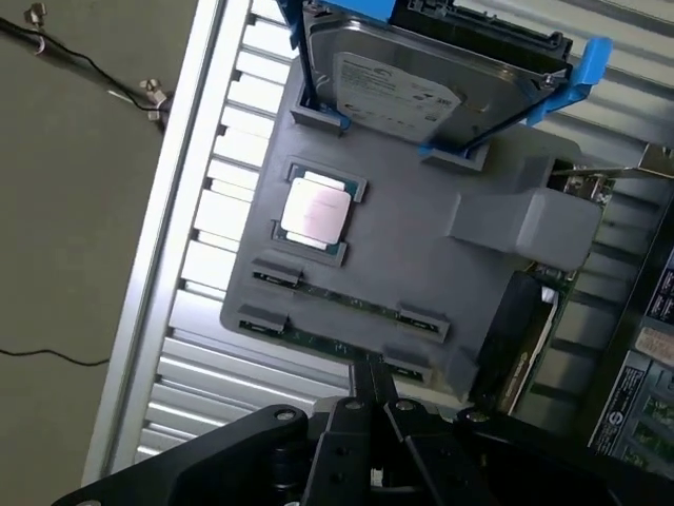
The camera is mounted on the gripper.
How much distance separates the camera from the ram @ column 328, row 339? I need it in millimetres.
Approximately 307 mm
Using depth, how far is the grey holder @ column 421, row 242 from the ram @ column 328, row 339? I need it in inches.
Approximately 3.9 in
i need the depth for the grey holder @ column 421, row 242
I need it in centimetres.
Approximately 30.4 cm
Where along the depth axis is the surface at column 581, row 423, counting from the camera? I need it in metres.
Approximately 0.314 m
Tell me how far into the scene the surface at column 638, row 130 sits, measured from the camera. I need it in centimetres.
Approximately 30.3 cm
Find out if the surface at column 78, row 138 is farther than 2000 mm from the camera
No
